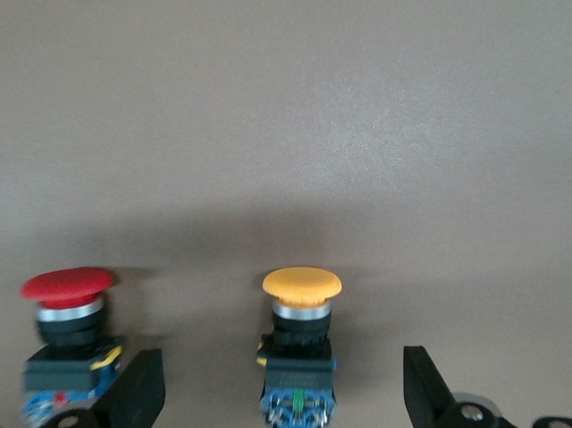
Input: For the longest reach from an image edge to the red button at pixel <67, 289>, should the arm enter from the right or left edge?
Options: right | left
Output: right
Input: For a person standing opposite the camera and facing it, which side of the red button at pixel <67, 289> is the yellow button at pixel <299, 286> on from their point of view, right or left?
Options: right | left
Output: left
